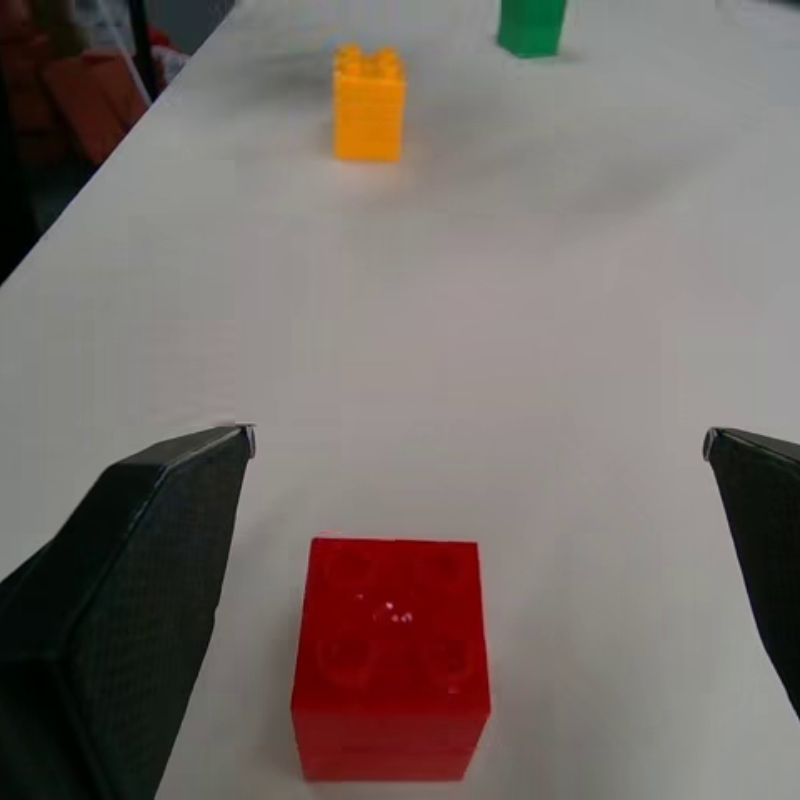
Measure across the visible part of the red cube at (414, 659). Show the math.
True size ≈ 3.1 cm
Opposite edges: (297, 659), (485, 659)
Size in the image = 485 - 297 = 188 px
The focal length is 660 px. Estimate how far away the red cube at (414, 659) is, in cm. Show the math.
Distance = focal length × true size / size in the image = 660 × 3.1 / 188 = 10.9 cm
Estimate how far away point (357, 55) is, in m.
0.286
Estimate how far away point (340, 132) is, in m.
0.292
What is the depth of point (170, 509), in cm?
7.3
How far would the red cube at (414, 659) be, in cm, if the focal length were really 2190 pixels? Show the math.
Distance = focal length × true size / size in the image = 2190 × 3.1 / 188 = 36.1 cm
